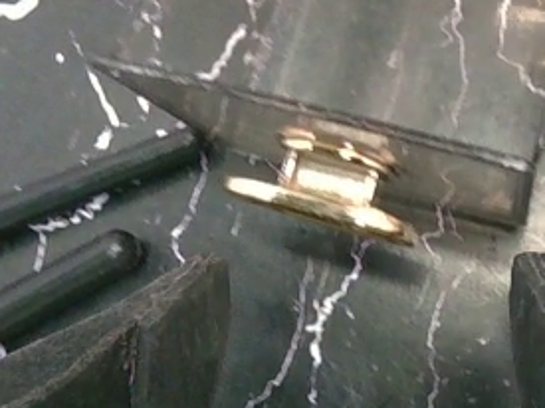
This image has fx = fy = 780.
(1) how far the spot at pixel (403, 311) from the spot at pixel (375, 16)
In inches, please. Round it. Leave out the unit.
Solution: 3
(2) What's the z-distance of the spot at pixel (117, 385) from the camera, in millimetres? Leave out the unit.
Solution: 100
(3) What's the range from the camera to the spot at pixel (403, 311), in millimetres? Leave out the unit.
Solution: 187
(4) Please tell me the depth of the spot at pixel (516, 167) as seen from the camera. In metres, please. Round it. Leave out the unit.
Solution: 0.12
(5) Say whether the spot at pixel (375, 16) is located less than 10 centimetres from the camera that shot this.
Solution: no
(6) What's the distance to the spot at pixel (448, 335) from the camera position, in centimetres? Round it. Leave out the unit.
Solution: 18
